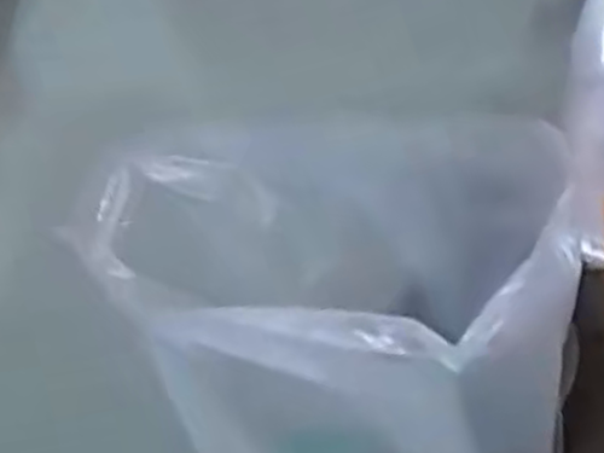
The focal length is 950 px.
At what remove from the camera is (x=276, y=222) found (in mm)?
700

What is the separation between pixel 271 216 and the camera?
69.8 cm

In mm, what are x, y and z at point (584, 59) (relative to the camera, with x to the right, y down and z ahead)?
(327, -195, 1065)

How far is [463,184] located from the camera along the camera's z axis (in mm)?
678

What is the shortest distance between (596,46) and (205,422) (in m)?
0.614

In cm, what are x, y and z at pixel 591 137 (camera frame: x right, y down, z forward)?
(32.4, -10.0, 103.0)

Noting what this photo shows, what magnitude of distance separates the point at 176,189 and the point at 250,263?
0.077 metres

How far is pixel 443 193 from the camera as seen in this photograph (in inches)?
26.98

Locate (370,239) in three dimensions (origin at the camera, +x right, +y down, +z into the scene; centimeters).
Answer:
(5.1, 1.0, 71.1)

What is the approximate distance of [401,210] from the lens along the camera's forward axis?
0.698 meters

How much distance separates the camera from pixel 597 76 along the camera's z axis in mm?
1036

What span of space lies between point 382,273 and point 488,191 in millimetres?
105

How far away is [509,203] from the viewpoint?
685mm

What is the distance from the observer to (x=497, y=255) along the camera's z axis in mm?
717

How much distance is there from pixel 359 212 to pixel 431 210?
5.3cm

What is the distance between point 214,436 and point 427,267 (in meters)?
0.211

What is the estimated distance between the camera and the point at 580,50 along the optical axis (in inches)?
42.76
